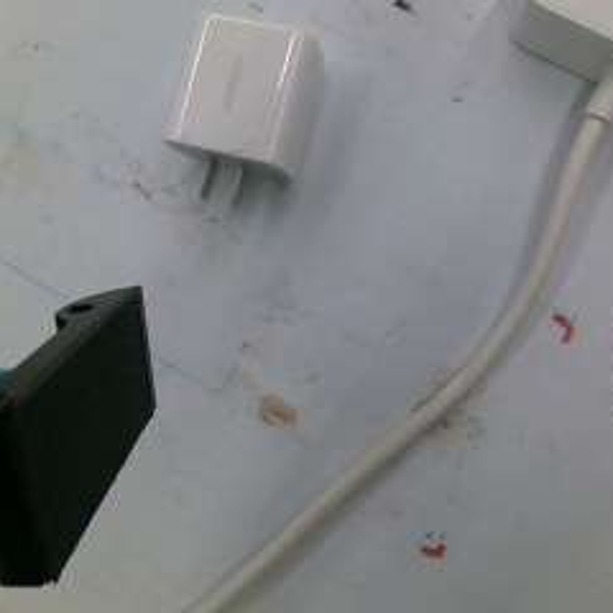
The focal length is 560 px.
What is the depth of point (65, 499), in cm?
7.5
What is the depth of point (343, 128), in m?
0.213
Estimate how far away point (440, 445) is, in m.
0.208
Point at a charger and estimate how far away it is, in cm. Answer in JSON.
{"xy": [249, 80], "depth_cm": 19.1}
